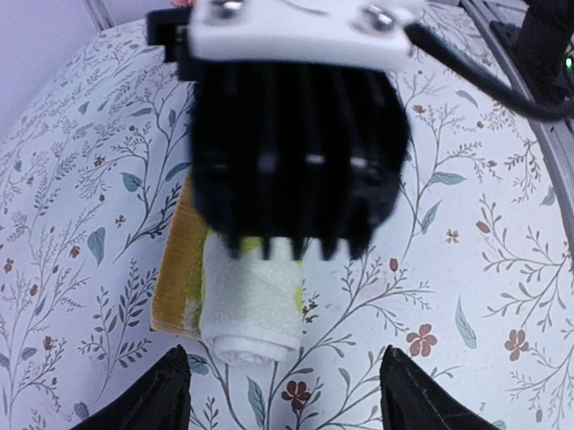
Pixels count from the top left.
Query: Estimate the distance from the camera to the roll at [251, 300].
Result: 124 mm
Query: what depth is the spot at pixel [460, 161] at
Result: 203 mm
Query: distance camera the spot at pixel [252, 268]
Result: 133 mm
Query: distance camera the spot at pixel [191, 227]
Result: 160 mm
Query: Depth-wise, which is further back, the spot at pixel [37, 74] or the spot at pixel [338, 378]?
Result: the spot at pixel [37, 74]
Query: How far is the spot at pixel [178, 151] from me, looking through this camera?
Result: 245 mm
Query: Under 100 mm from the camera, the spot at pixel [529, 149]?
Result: no
